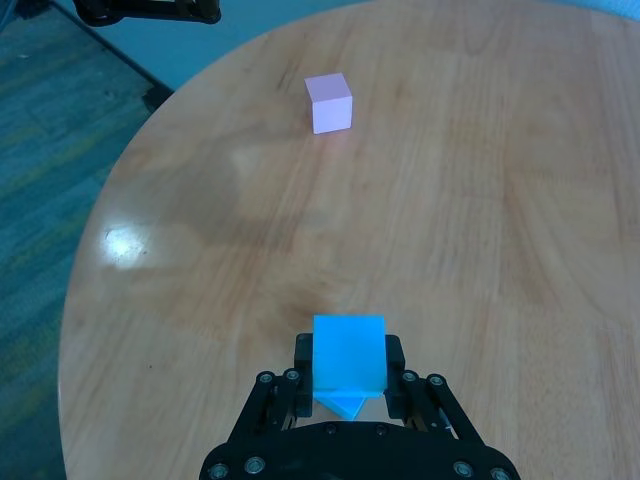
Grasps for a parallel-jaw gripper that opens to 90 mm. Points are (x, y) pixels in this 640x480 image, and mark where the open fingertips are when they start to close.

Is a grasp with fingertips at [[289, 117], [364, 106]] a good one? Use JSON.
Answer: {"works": true}

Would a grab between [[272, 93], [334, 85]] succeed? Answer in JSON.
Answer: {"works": false, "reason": "misses"}

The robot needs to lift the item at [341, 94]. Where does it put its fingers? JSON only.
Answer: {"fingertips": [[295, 117], [359, 107]]}

